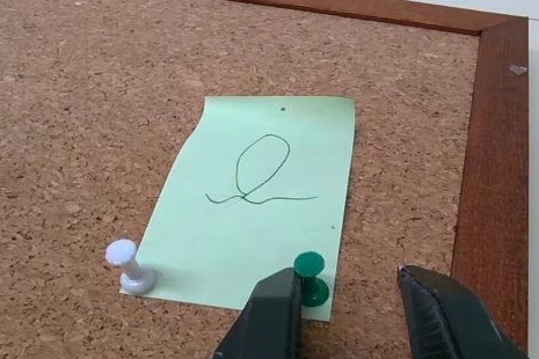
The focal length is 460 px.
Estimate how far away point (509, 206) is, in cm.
12.2
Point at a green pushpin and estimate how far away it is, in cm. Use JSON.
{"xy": [308, 264], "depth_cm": 9.7}
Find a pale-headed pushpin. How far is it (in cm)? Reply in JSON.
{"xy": [137, 278], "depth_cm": 10.4}
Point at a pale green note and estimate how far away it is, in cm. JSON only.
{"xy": [209, 249], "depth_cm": 11.4}
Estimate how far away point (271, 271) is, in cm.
11.1
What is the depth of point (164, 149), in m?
0.138
